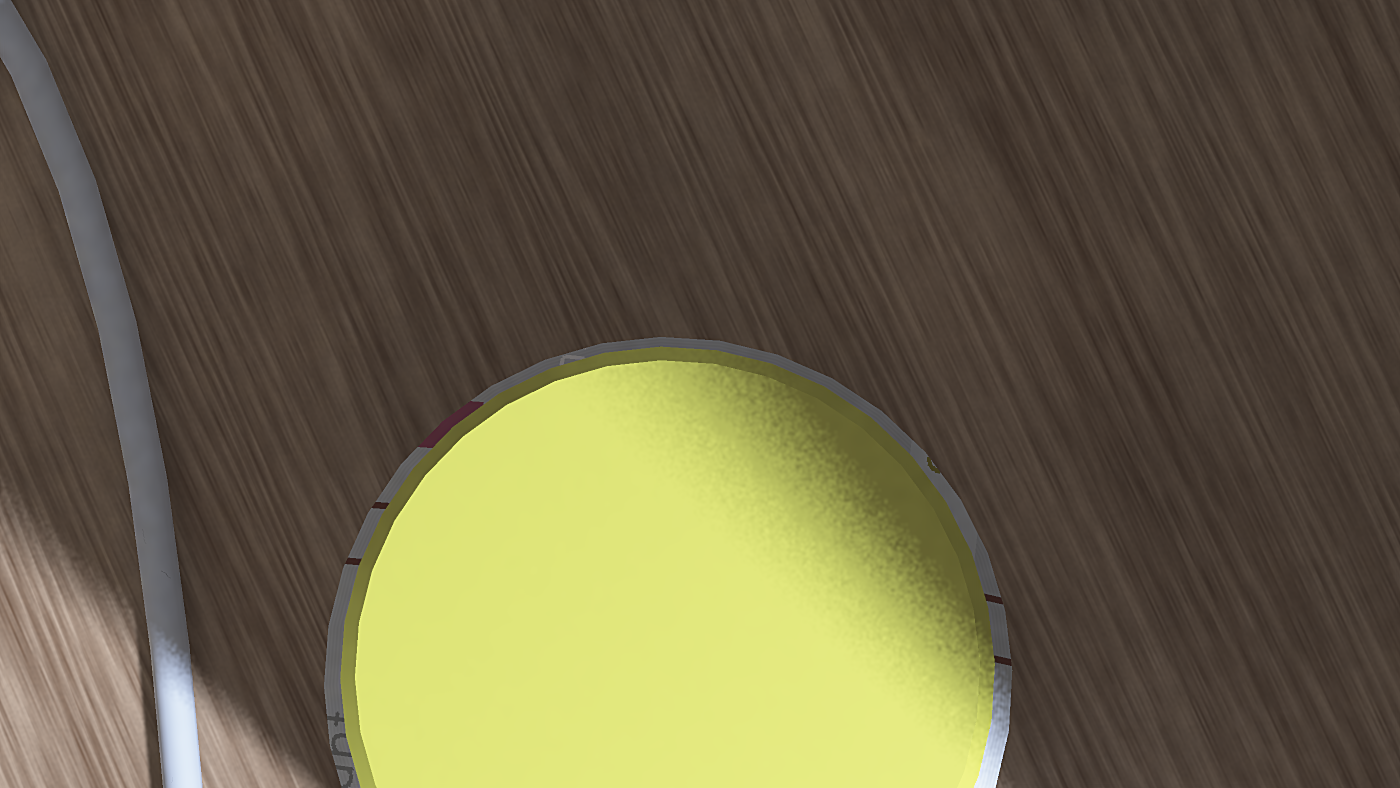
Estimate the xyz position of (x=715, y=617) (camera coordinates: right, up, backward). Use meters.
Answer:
(0.002, -0.028, -0.529)

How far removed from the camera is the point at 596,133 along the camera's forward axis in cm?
65.7

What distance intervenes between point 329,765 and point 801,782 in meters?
0.138

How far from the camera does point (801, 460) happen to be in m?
0.531

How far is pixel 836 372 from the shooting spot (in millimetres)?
653

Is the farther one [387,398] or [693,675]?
[387,398]

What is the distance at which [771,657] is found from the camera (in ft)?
1.734

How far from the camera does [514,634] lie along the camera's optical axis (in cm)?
52.9

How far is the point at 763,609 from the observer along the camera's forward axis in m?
0.529

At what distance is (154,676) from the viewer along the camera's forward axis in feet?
2.108

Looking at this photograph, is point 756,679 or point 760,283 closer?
point 756,679

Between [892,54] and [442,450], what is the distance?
0.502ft

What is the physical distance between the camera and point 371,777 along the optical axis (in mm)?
527

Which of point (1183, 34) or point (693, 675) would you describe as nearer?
point (693, 675)

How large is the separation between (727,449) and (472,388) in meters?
0.127

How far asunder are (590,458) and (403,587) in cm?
2.9

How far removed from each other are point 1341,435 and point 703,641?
16.0cm

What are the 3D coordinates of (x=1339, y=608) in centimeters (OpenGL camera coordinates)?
(9.8, -3.3, -64.9)

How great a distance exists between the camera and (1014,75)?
65.8 cm

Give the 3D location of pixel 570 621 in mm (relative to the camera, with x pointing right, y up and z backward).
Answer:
(-16, -29, -529)

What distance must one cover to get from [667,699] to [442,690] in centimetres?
2.8
